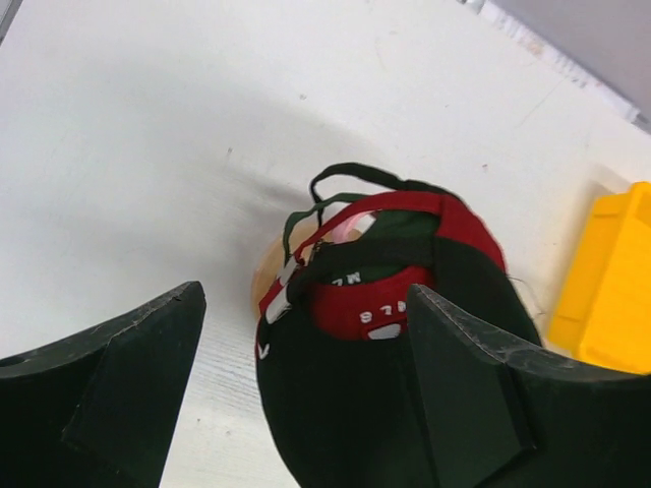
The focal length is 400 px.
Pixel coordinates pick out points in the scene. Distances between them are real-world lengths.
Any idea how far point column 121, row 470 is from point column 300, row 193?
36.4 centimeters
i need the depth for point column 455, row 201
25.7 centimeters
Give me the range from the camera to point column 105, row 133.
37.9 centimeters
